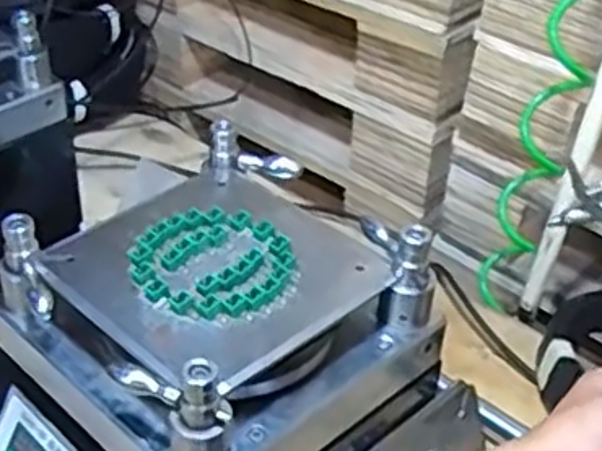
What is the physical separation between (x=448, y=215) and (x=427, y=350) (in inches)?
20.47

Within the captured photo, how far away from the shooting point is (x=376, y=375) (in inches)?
23.09

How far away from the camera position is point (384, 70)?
3.701 feet

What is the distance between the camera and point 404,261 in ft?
1.905

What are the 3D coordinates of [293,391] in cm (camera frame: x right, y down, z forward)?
(-0.5, 9.9, 55.1)

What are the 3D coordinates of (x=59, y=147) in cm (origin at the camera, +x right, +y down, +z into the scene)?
(-27.5, -8.9, 103.3)

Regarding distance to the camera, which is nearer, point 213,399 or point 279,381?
point 213,399

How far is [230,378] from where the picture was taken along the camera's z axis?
50.4 centimetres

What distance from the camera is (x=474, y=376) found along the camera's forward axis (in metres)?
0.914

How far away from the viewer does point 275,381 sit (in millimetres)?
554

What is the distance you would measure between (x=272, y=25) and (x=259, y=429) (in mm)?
1056

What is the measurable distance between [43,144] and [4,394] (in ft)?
1.468

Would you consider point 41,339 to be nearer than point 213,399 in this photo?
No

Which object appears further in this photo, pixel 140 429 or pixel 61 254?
pixel 61 254

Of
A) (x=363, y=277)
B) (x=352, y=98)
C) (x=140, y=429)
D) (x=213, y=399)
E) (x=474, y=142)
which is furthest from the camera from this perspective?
(x=352, y=98)

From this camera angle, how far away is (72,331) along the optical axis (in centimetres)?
57.8

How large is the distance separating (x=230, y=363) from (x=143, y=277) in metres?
0.089

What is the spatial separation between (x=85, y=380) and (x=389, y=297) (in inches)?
7.76

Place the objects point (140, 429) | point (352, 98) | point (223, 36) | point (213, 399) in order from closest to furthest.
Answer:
1. point (213, 399)
2. point (140, 429)
3. point (352, 98)
4. point (223, 36)

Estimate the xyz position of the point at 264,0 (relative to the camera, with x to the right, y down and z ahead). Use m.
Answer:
(-0.058, -0.349, 1.454)

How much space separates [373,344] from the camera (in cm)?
58.9

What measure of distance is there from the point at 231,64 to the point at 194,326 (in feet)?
3.254

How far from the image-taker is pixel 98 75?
3.975 ft
